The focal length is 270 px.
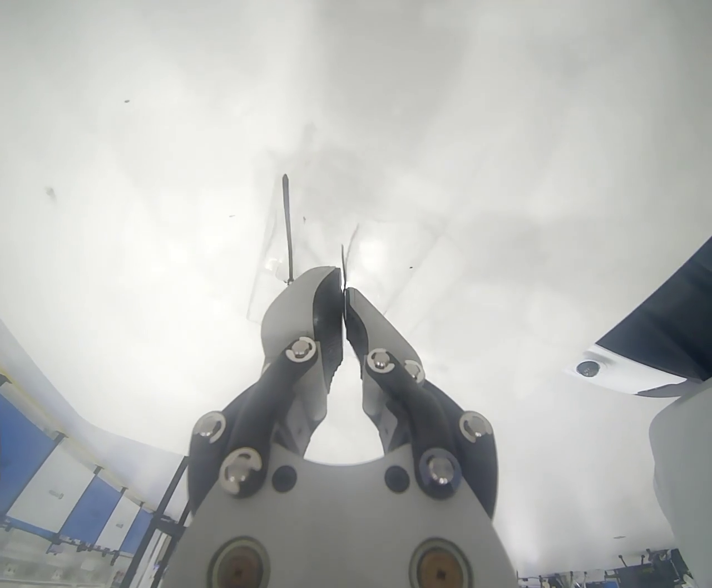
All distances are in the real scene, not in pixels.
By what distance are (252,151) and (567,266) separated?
194mm

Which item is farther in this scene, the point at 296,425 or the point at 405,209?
the point at 405,209

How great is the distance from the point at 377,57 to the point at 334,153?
0.044 m

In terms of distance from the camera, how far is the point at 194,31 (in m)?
0.111

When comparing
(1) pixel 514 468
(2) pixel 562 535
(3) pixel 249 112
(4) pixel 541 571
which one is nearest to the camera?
(3) pixel 249 112

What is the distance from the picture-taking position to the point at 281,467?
6.1cm

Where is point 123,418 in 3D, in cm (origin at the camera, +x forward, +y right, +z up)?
(42.0, -37.0, -20.7)

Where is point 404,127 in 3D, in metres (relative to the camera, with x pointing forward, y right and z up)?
(0.125, 0.028, 0.080)

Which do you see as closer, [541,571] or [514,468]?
[514,468]

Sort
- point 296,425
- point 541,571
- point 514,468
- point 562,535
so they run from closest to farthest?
1. point 296,425
2. point 514,468
3. point 562,535
4. point 541,571

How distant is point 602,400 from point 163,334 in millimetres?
1776

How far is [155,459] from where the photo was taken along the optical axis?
2.766 meters

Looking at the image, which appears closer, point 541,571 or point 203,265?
point 203,265

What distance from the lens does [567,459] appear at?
155.9 centimetres

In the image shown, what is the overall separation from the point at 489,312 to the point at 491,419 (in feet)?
0.485

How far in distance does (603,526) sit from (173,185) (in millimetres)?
3897

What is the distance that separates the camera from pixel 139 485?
368.6 centimetres

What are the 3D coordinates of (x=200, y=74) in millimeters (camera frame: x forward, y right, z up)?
(121, -70, 106)

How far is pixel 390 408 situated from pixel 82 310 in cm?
32.9

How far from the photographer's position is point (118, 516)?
148.94 inches

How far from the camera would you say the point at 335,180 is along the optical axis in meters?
0.145

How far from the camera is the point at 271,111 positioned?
12.8 centimetres

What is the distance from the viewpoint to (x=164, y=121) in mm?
137
